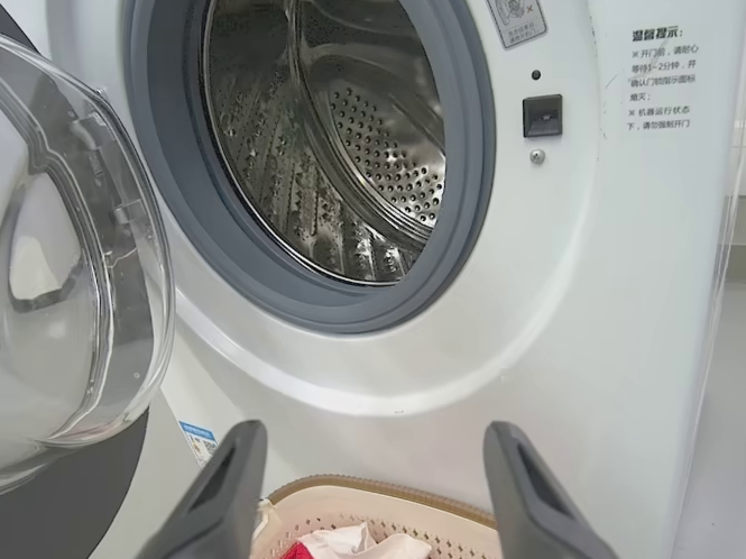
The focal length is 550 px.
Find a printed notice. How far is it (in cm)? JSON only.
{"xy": [664, 49], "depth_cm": 25.0}
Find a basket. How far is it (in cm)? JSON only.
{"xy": [325, 502], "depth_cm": 57.3}
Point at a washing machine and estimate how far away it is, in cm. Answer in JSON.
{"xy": [499, 173], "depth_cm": 34.2}
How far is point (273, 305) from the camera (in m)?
0.53
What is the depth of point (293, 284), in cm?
53.1
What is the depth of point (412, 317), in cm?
44.6
